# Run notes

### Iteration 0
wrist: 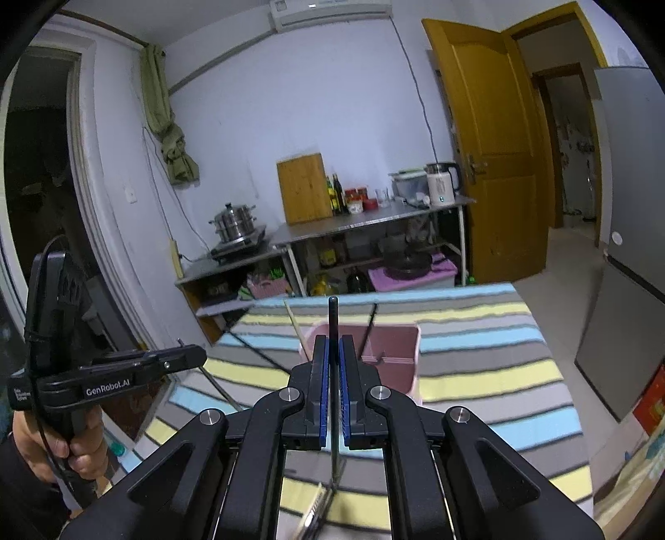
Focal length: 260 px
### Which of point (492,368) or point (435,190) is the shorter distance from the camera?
point (492,368)

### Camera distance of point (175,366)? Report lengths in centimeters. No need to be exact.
16 cm

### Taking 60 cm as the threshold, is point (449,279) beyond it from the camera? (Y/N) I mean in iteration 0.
Y


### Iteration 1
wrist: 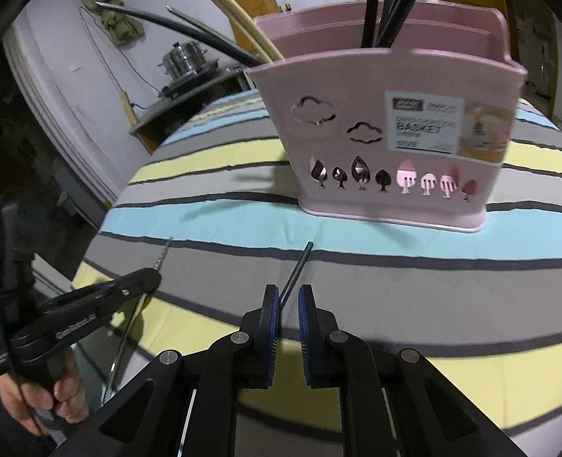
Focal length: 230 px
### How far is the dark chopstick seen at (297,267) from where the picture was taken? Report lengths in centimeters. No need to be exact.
14 cm

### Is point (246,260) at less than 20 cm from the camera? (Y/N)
Y

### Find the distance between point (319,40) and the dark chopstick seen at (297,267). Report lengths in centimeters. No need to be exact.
14 cm

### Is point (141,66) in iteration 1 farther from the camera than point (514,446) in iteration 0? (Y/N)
Y

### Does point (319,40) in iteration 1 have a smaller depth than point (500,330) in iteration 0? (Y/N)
Y

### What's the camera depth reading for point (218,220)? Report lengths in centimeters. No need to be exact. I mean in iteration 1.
19 cm

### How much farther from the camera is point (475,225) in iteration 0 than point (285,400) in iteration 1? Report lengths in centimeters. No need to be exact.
132 cm

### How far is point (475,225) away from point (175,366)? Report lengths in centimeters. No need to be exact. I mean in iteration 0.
168 cm

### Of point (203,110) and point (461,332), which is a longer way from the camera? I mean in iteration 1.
point (203,110)

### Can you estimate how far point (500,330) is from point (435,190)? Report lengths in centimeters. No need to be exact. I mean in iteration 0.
107 cm

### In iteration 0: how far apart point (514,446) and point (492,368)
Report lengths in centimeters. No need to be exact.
15 cm

